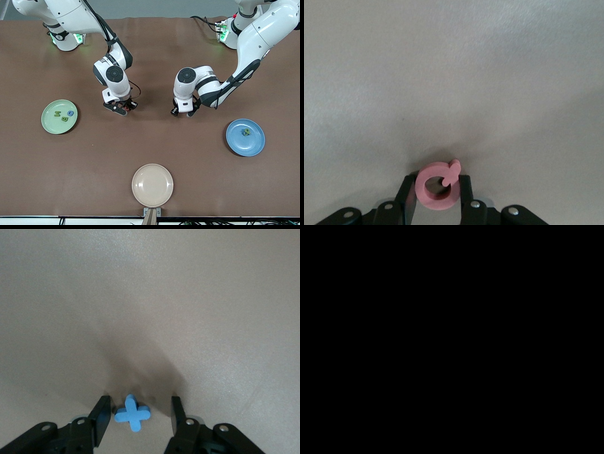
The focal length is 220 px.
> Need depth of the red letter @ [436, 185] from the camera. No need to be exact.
160 millimetres
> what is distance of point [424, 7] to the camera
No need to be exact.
143 millimetres
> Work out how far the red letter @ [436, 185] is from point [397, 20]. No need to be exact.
119 millimetres
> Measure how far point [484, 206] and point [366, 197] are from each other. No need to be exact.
96 millimetres
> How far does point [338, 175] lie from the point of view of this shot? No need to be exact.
161 millimetres
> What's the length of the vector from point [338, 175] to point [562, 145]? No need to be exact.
165 millimetres
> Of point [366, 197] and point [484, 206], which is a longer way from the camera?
Point [366, 197]
